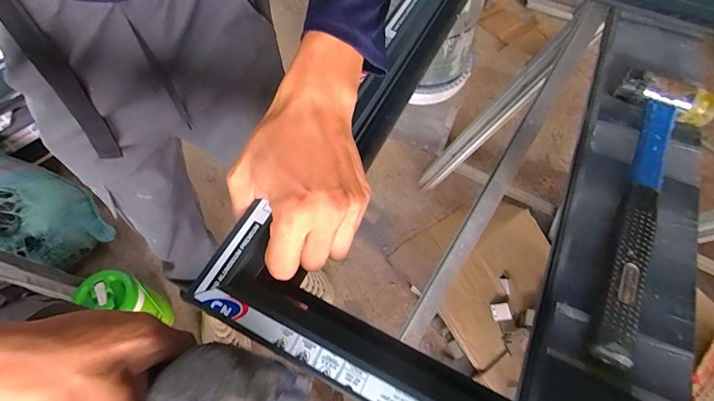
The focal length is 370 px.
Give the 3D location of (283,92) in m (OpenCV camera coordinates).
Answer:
(-0.051, -0.075, 0.261)

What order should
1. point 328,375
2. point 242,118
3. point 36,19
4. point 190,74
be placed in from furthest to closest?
point 242,118 → point 190,74 → point 36,19 → point 328,375

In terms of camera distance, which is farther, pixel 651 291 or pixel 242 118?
pixel 242 118

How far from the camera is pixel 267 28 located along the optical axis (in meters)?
0.529

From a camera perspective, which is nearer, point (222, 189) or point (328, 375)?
point (328, 375)

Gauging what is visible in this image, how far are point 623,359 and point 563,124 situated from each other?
4.733 feet

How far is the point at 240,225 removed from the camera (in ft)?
0.860

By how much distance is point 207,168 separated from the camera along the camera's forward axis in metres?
1.256

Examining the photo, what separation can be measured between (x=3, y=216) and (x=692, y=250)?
4.358ft

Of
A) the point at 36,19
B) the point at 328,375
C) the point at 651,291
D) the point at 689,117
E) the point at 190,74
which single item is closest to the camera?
the point at 328,375

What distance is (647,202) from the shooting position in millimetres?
310

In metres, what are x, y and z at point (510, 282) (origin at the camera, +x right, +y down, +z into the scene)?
(0.438, 0.235, 1.063)

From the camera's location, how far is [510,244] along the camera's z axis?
1100 mm

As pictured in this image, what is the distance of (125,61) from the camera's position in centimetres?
48.0

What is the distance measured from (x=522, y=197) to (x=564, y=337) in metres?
0.987

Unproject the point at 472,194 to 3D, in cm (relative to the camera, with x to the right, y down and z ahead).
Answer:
(38.5, -1.9, 123.8)

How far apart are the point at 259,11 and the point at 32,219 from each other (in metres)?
0.918

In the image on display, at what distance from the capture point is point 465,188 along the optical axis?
1258 mm

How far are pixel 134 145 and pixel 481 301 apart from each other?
0.906 metres

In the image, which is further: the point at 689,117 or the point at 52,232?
the point at 52,232

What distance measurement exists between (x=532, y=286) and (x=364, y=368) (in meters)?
1.012

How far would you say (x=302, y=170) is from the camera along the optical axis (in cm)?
24.1

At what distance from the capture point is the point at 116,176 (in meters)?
0.585
